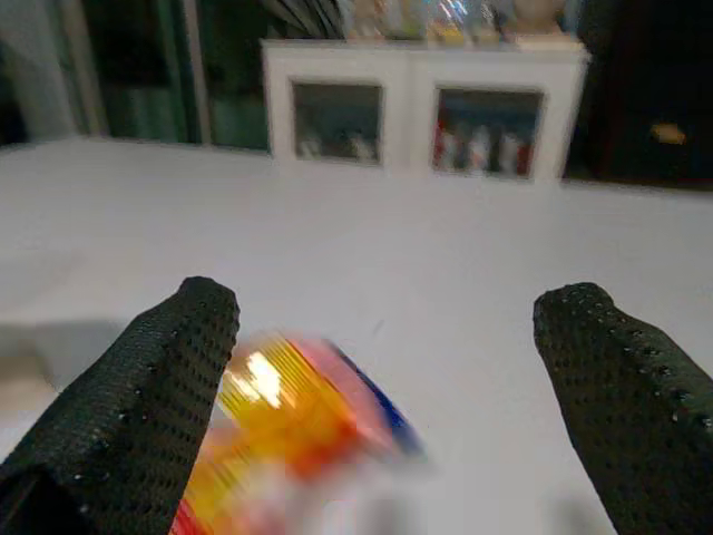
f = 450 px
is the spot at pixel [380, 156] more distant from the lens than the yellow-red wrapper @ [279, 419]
yes
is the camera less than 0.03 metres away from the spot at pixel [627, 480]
no
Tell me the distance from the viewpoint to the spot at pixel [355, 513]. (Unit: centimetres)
I'd say 18.2 centimetres.
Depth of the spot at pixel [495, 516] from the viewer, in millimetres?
Roughly 181 millimetres.
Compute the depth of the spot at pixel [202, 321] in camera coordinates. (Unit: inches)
Estimated at 3.3 inches.
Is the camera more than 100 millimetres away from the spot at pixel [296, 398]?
yes
